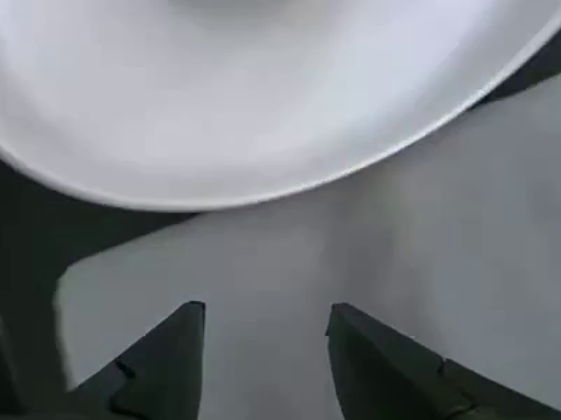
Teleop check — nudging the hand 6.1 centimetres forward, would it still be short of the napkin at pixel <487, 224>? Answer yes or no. no
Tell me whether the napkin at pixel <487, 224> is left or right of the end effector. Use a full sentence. To grasp the napkin at pixel <487, 224>, the jaws have to slide right.
